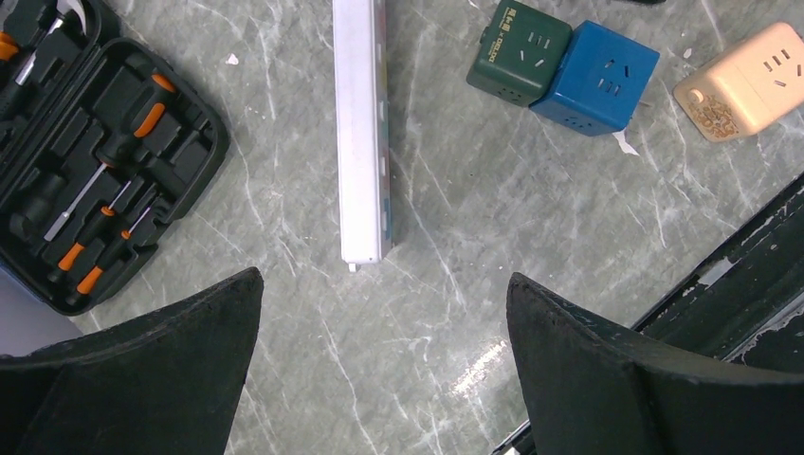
Question: Suppose the beige adapter and a cup placed at the exact middle of the image trade positions. Which way does the beige adapter travel, right or left?
A: right
B: left
Answer: B

Question: Scanning the photo from the right edge inward, does the beige adapter show up later than the white power strip?
A: no
B: yes
Answer: A

Question: To tow the white power strip farther from the plug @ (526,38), which way should the robot drag it, left or right?
A: left
B: right
Answer: A

Question: If this photo were rotated 180 degrees, would the plug end up right of centre?
A: no
B: yes
Answer: A

